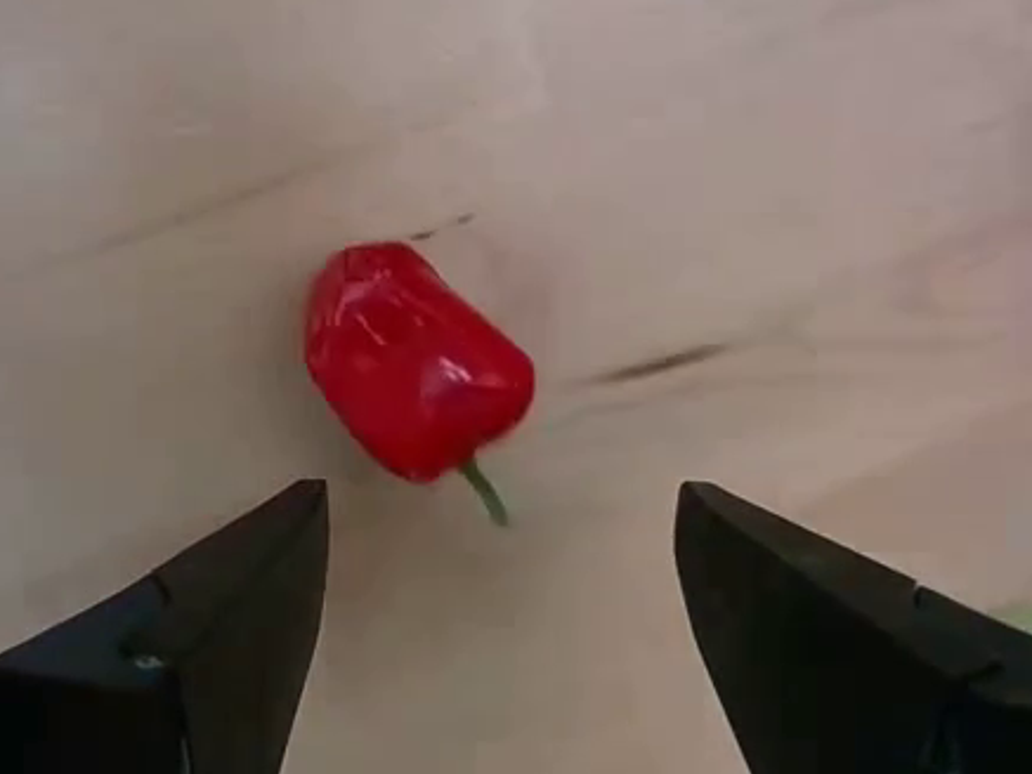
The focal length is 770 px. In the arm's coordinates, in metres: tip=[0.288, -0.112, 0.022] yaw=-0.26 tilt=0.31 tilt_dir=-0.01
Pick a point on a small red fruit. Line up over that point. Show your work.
Small red fruit: pixel (419, 362)
Where the gripper would land: (459, 492)
Error right in the picture ≈ -0.007 m
Error up in the picture ≈ 0.021 m
Picture right, in the arm's axes = (cos(yaw), sin(yaw)) = (cos(-0.26), sin(-0.26)) = (0.966, -0.257)
Picture up, in the arm's axes = (-sin(yaw), cos(yaw)) = (0.257, 0.966)
Move = error right · picture right + error up · picture up = -0.007 · (0.966, -0.257) + 0.021 · (0.257, 0.966) = (-0.001, 0.022) m
New position = tip + move = (0.288, -0.112) + (-0.001, 0.022) = (0.287, -0.090) m
Length of the move = √((-0.001)² + 0.022²) = 0.022 m
Lined up to begin with (within 0.02 m)? 0.022 ≥ 0.02, so no
